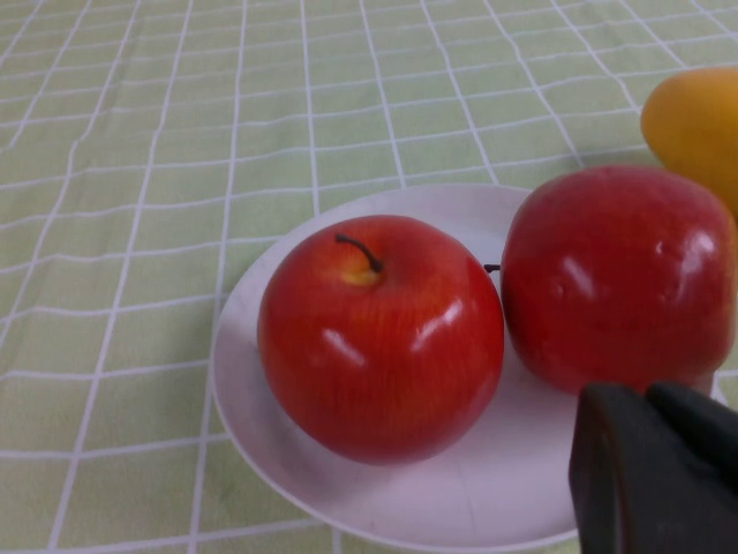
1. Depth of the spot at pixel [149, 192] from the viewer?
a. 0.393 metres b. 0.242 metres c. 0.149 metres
a.
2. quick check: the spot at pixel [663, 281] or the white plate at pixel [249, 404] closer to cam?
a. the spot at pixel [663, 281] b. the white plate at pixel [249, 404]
a.
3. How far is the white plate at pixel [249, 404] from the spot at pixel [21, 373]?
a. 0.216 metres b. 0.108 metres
b.
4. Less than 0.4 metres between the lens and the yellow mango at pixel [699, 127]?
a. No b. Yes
b.
